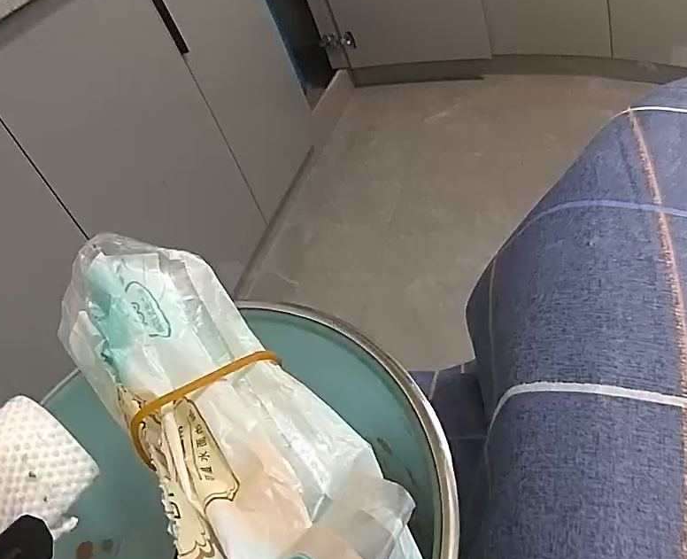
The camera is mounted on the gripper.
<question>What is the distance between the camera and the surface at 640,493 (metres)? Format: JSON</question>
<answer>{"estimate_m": 0.127}</answer>
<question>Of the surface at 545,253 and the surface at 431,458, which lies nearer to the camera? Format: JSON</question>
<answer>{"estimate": "surface at 431,458"}</answer>
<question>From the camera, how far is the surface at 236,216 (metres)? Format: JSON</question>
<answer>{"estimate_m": 1.084}</answer>
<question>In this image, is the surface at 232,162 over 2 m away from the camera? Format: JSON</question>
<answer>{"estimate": false}</answer>
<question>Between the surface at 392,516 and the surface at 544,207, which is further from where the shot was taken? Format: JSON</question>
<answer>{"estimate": "surface at 544,207"}</answer>
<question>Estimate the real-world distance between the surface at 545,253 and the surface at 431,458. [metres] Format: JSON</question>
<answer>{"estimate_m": 0.093}</answer>
